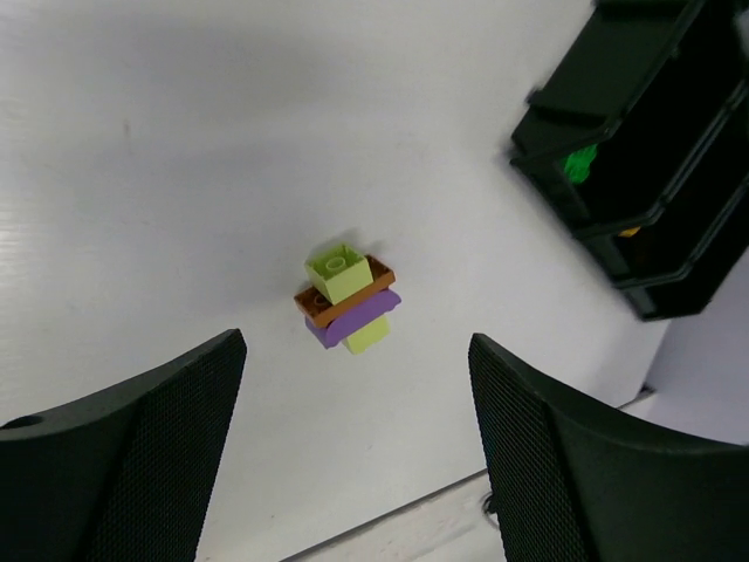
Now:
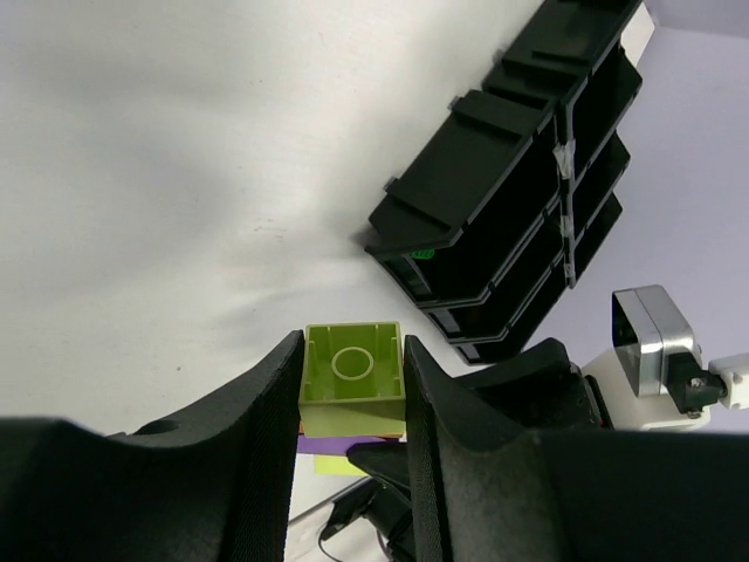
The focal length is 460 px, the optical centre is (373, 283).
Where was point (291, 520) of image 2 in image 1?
[454, 484]
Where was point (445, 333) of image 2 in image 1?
[610, 276]
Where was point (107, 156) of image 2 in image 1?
[261, 67]
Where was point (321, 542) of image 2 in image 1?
[488, 514]
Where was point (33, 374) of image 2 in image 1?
[216, 281]
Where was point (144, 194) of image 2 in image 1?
[294, 106]
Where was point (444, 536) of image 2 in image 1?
on the gripper
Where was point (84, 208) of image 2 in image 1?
[247, 119]
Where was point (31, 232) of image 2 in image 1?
[207, 141]
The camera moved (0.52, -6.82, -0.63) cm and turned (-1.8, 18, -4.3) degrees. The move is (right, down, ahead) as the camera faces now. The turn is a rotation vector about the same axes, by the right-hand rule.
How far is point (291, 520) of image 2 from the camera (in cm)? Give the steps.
Match in image 1: (454, 484)
Lens distortion: small
Without the rotation = (454, 484) rotated by (1.8, -18, 4.3) degrees = (294, 467)
Parallax in y = 467 - 520 = -53 px
Pixels from centre = 467 - 283 = 184 px
Depth = (focal length × move down - pixels from centre × move ahead) / parallax = (460 × (-6.82) - 184 × (-0.63)) / (-53) = (-3137.2 - (-115.92)) / (-53) = -3021.28 / (-53) = 57.0 cm
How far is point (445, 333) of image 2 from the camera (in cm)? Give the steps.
Match in image 1: (610, 276)
Lens distortion: small
Without the rotation = (610, 276) rotated by (1.8, -18, 4.3) degrees = (449, 274)
Parallax in y = 274 - 333 = -59 px
Pixels from centre = 274 - 283 = -9 px
Depth = (focal length × move down - pixels from centre × move ahead) / parallax = (460 × (-6.82) - (-9) × (-0.63)) / (-59) = (-3137.2 - 5.67) / (-59) = -3142.87 / (-59) = 53.3 cm
